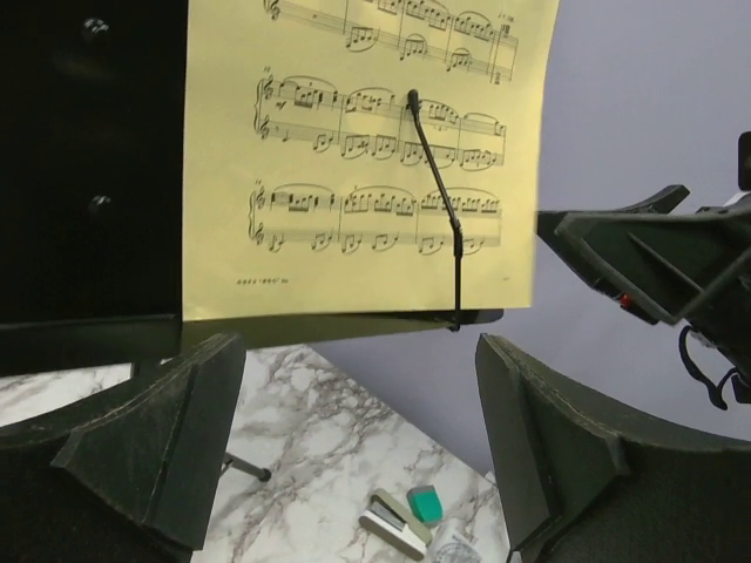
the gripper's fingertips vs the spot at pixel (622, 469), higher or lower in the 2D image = Higher.
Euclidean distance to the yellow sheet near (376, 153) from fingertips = 13.1 cm.
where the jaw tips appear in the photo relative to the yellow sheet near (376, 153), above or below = Below.
